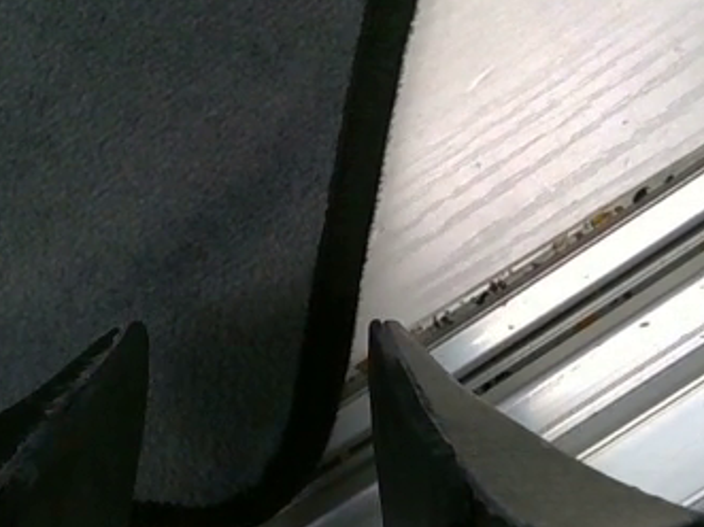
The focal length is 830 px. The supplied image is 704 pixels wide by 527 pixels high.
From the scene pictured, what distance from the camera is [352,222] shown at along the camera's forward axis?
169 mm

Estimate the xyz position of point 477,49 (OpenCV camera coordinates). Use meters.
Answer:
(0.026, -0.044, 0.169)

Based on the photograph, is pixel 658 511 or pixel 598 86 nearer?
pixel 658 511

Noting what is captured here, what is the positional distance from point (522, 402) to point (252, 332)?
59mm

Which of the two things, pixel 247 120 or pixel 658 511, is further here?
pixel 247 120

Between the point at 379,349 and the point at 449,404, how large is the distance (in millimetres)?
26

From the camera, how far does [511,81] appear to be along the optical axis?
17.0cm

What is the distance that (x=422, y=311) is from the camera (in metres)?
0.176

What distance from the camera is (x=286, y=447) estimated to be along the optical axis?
176mm

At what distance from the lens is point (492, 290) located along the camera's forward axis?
17.7 cm

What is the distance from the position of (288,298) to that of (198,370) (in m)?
0.024

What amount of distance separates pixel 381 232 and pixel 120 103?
0.196 feet

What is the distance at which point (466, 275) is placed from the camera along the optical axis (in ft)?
0.577

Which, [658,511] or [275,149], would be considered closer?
[658,511]

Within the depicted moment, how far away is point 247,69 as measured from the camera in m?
0.163

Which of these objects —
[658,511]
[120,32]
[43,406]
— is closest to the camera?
[658,511]

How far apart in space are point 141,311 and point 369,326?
0.047 metres

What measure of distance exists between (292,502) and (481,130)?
8.8 cm

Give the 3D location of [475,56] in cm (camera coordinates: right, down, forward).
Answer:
(2.5, -4.3, 16.9)

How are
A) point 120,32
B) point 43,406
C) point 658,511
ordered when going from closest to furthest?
point 658,511 < point 43,406 < point 120,32

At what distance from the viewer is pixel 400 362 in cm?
12.2

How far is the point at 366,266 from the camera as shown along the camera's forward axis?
17.4 cm

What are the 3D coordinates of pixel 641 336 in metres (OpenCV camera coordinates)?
(0.061, 0.015, 0.180)
